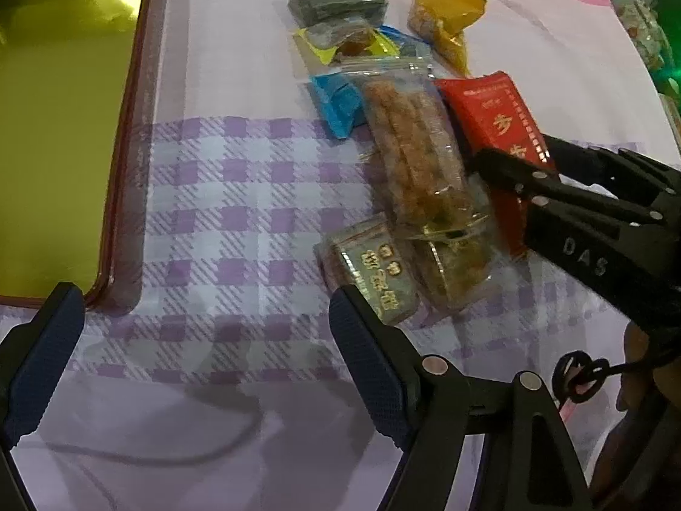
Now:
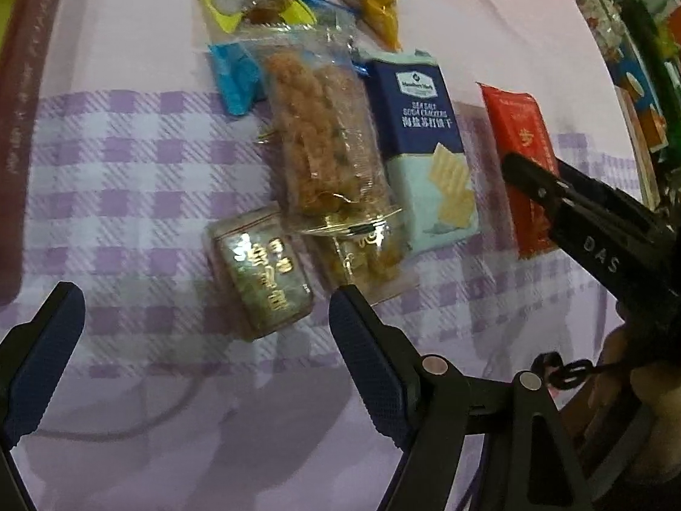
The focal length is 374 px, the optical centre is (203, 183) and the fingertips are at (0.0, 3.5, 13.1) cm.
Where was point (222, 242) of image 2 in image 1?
[339, 249]
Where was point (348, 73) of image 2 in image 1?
[435, 97]
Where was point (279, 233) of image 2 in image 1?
[388, 240]
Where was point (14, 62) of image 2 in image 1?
[138, 86]
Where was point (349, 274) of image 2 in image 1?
[447, 276]
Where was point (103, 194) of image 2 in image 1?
[223, 210]
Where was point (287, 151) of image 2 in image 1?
[390, 168]
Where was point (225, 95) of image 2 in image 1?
[329, 121]
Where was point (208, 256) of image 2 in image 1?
[322, 266]
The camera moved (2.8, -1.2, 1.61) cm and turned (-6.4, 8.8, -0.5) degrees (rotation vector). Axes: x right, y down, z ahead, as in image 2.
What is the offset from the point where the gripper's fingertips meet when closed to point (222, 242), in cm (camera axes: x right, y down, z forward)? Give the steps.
Match in image 1: (339, 249)
Lens distortion: too large to triangulate
Depth by eye ≈ 15.4 cm
Right of the camera = (x - centre x) * depth / focal length = (222 - 203) * 15.4 / 374 = 0.8 cm
Down from the camera = (y - centre y) * depth / focal length = (242 - 183) * 15.4 / 374 = 2.4 cm
Offset = (right, down, depth) - fingertips = (0.8, 2.4, 15.4) - (0.0, 3.5, 13.1) = (0.8, -1.1, 2.3) cm
Is that point where the fingertips would close? no
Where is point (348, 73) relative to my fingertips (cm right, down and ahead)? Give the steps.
Match in image 1: (435, 97)
Lens distortion: too large to triangulate
Depth by eye ≈ 16.1 cm
Right of the camera ≈ 6.8 cm
Down from the camera ≈ -5.2 cm
Offset = (right, down, depth) - fingertips = (6.8, -5.2, 16.1) - (0.0, 3.5, 13.1) = (6.8, -8.7, 3.0) cm
Is that point where the fingertips would close? no
